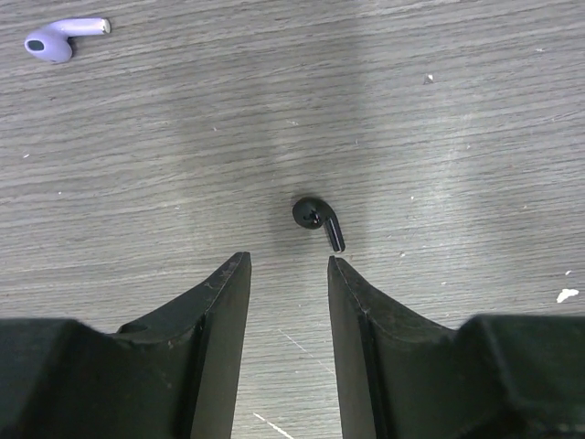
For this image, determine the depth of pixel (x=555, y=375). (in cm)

3.2 cm

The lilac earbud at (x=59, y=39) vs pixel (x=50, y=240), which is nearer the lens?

The lilac earbud at (x=59, y=39)

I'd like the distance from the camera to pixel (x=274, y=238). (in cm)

17.7 cm

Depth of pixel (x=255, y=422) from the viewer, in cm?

21.5 cm

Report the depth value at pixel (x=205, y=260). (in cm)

18.2 cm

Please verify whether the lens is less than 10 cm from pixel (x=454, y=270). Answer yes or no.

No

